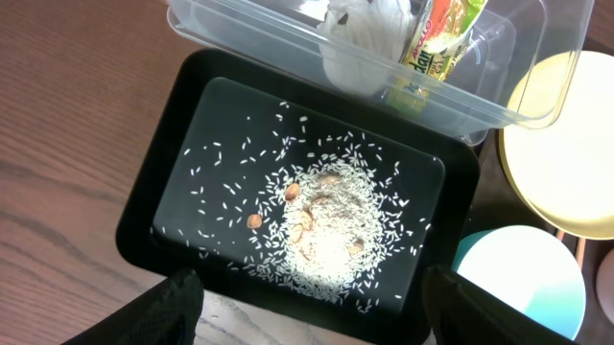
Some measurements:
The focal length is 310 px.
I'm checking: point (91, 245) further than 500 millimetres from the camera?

No

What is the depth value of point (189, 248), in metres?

Approximately 0.283 metres.

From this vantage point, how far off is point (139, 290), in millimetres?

Looks like 280 millimetres.

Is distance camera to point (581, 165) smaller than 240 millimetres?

No

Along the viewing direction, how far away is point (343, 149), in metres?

About 0.300 metres from the camera.

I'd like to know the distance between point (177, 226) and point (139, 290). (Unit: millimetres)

The distance is about 67 millimetres.

